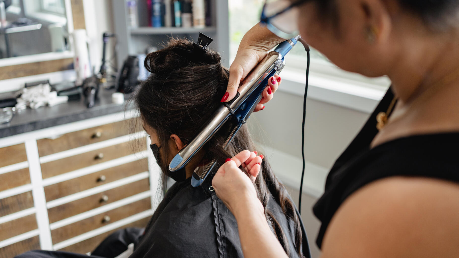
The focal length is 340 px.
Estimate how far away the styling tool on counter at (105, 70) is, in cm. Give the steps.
Edge pixels: (107, 32), (107, 89)
True size ≈ 34.3 cm
Size in pixels = 89 - 32 = 57 px
Depth = focal length * true size / size in pixels = 340 * 34.3 / 57 = 204.6 cm
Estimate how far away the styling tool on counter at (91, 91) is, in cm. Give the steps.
Edge pixels: (94, 75), (87, 107)
True size ≈ 18.2 cm
Size in pixels = sqrt((94 - 87)^2 + (107 - 75)^2) = 33 px
Depth = focal length * true size / size in pixels = 340 * 18.2 / 33 = 187.5 cm
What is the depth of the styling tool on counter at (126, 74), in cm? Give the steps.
Edge pixels: (132, 55), (126, 93)
True size ≈ 21.8 cm
Size in pixels = sqrt((132 - 126)^2 + (93 - 55)^2) = 38 px
Depth = focal length * true size / size in pixels = 340 * 21.8 / 38 = 195.1 cm
